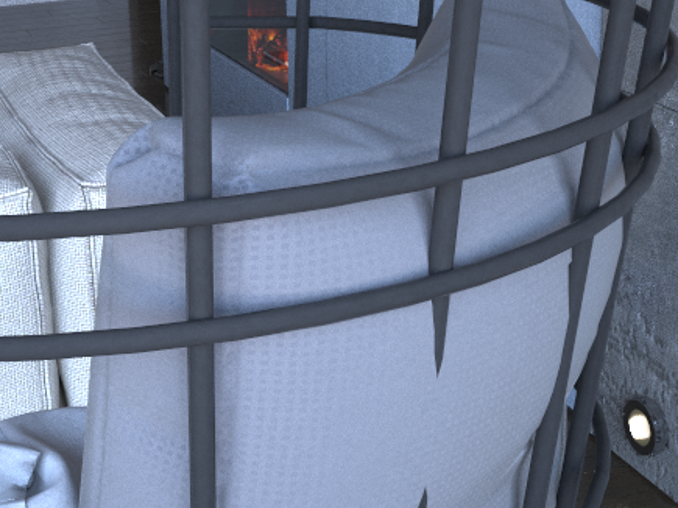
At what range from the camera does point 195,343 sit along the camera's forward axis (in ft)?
1.93

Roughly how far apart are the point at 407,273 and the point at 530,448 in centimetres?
21

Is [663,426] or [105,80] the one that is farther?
[105,80]

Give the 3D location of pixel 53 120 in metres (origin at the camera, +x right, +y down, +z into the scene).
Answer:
(-0.49, -0.23, 2.36)

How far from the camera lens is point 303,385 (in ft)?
2.08

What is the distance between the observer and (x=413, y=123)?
0.69 meters

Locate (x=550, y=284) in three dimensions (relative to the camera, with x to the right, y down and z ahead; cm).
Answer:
(11, 1, 72)

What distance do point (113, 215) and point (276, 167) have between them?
8 cm

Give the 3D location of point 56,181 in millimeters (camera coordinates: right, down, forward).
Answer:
(-439, -112, 2124)

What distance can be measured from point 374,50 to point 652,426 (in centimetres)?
128

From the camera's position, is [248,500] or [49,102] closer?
[248,500]

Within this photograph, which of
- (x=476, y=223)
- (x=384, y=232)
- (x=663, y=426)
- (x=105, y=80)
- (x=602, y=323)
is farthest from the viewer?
(x=105, y=80)

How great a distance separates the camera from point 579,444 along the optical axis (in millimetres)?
905

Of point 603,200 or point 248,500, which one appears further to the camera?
point 603,200

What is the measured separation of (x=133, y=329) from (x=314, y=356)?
3.5 inches

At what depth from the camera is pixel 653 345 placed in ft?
7.94

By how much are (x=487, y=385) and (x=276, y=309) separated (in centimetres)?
15

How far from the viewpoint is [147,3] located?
6.93 metres

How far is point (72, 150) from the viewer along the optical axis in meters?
2.18

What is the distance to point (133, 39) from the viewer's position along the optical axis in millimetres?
6107

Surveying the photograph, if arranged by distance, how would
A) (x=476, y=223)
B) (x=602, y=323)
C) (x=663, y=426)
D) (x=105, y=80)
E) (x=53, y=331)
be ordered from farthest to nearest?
1. (x=105, y=80)
2. (x=663, y=426)
3. (x=53, y=331)
4. (x=602, y=323)
5. (x=476, y=223)

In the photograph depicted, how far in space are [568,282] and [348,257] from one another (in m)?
0.17

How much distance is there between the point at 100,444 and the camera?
681mm
